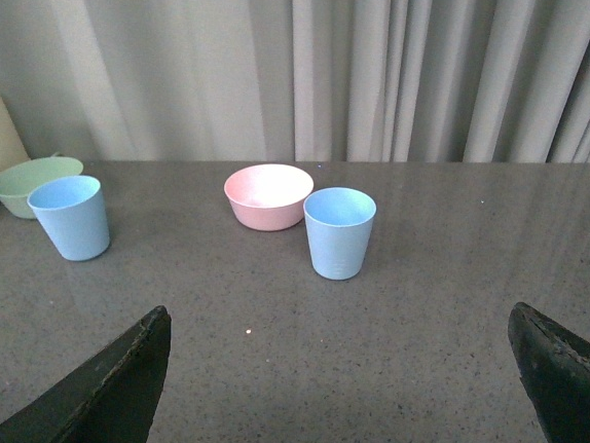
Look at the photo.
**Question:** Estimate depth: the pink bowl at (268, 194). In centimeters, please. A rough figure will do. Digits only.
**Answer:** 61

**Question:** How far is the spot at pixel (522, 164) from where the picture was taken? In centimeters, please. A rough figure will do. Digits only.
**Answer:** 71

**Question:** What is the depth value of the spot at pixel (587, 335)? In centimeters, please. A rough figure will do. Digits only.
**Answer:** 39

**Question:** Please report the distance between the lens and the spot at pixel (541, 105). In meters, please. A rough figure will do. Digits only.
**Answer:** 0.64

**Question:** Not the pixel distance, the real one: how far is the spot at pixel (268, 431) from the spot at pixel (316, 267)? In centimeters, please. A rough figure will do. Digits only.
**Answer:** 19

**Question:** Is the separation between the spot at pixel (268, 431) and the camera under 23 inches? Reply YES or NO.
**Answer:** YES

